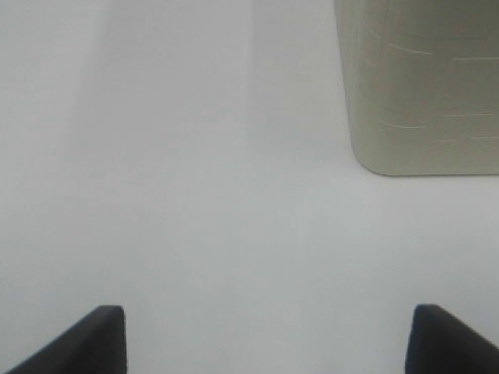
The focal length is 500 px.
(1) Based on this wrist cam shot, is the beige box at pixel column 458, row 77 left of where the TCP is now? (Y/N)
Solution: N
(2) Can you tell how far the beige box at pixel column 458, row 77 is from the camera? Use cm. Leave out the unit.
Solution: 31
(3) In the wrist camera, up or down from the end effector centerline, how far is the beige box at pixel column 458, row 77? Use cm. Leave out the unit. Count up as positive.
Solution: +4
